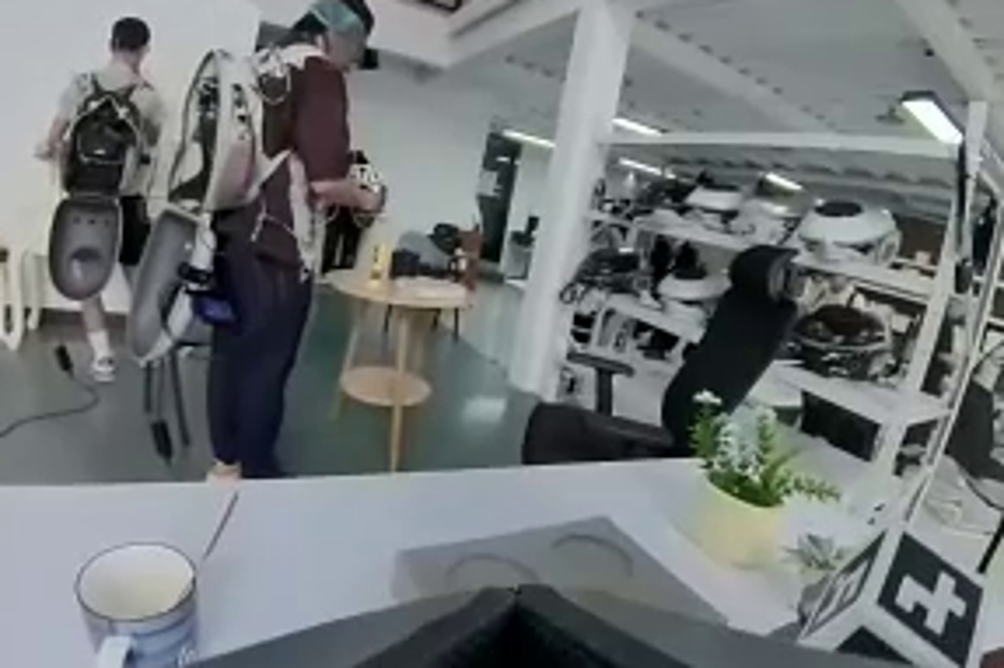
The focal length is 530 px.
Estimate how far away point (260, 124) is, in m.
1.239
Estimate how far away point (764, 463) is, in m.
0.603
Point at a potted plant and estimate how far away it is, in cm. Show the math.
Pixel: (750, 473)
Endpoints: (693, 521), (778, 437)
Span in pixels = √((778 − 693)² + (521 − 437)²) = 120 px
Real span ≈ 14.6 cm
Depth = focal length × real span / span in pixels = 530 × 14.6 / 120 = 64.5 cm
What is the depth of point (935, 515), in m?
3.066
